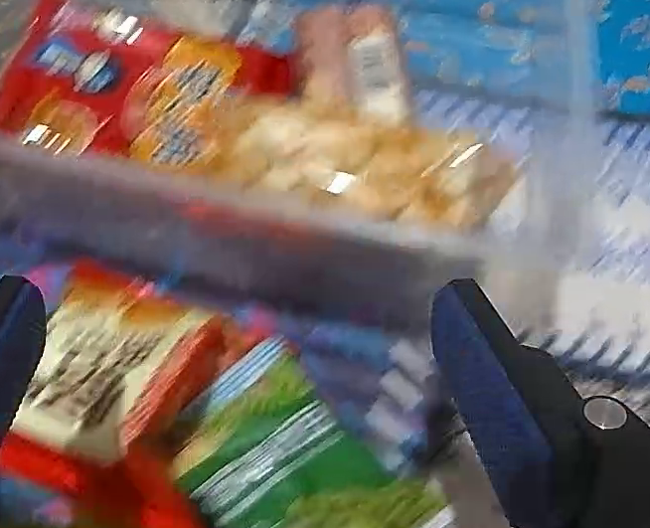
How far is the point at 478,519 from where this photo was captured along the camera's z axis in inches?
6.44

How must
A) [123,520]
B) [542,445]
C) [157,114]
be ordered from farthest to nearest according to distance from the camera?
[157,114], [123,520], [542,445]

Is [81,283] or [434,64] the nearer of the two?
[81,283]

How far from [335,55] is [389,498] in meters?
0.16

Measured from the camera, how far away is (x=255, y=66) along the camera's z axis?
9.39 inches

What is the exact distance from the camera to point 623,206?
0.22 metres

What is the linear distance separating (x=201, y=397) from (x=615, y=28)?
0.820ft

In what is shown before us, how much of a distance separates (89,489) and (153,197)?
0.264 feet

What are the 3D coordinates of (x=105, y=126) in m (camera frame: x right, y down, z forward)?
(-0.081, -0.049, 0.213)

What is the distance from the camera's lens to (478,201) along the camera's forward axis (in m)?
0.16

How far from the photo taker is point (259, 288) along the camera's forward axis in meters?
0.20

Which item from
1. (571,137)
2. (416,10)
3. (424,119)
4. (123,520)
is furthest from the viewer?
(416,10)

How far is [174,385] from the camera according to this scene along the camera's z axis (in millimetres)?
154

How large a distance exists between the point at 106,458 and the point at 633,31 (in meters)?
0.29

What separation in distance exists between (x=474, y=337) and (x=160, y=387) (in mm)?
85

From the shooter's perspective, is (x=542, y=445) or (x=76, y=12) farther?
(x=76, y=12)

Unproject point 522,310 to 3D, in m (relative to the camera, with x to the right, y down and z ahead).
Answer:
(0.069, 0.018, 0.208)

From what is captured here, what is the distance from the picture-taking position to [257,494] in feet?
0.51

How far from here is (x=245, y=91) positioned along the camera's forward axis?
0.23 meters

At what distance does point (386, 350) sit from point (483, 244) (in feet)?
0.22

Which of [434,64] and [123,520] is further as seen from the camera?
[434,64]

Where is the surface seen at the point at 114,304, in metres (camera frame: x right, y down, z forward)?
(-0.064, 0.014, 0.184)

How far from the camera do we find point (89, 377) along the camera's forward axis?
14.9 centimetres
